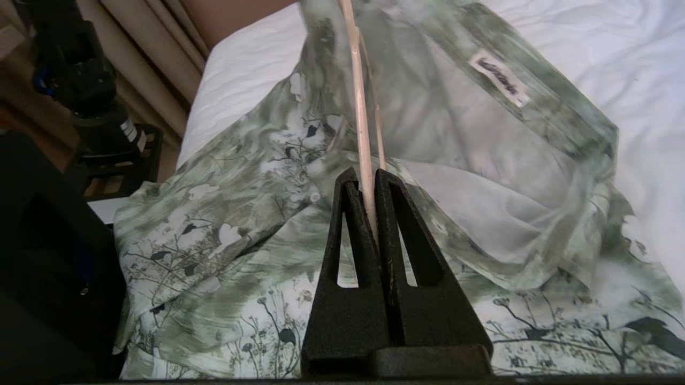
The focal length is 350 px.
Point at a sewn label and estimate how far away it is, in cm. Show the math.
Pixel: (488, 66)
Opposite edges: (476, 54), (528, 101)
Apparent span = sqrt((528 - 476)^2 + (101 - 54)^2) = 70 px
True span ≈ 5.3 cm
Depth = focal length * true span / apparent span = 350 * 5.3 / 70 = 26.5 cm
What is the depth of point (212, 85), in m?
0.655
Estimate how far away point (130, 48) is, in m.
1.225
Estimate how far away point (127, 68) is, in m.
1.223
